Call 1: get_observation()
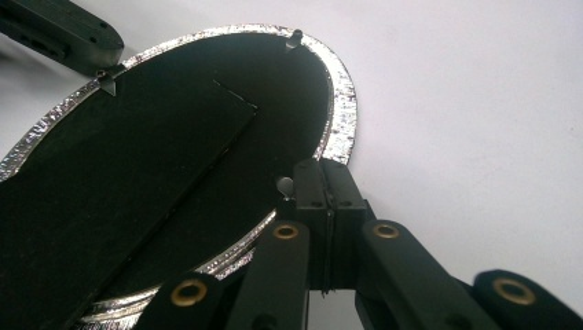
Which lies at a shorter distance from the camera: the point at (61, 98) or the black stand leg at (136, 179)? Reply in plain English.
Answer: The black stand leg at (136, 179), by the look of it.
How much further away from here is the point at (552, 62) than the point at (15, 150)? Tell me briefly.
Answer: Looks like 60mm.
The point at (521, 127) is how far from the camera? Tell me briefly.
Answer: Approximately 142mm.
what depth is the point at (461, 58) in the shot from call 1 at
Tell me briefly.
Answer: 167mm from the camera.
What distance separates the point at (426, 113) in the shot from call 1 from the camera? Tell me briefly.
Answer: Roughly 145mm from the viewpoint.
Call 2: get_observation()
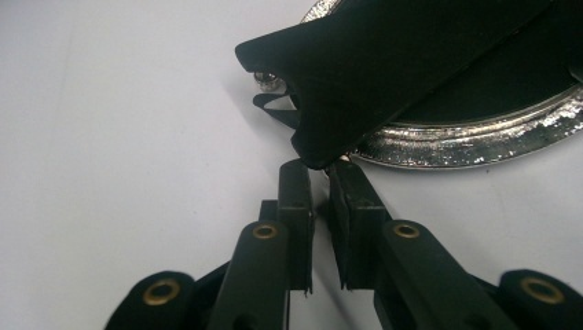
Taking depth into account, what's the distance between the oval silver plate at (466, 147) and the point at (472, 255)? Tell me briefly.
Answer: ~39mm
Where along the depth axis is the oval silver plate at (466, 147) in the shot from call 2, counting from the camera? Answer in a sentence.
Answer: That's 112mm.
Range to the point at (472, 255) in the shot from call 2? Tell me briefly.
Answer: Looks like 99mm.
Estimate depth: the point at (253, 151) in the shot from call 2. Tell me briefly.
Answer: 127mm from the camera.
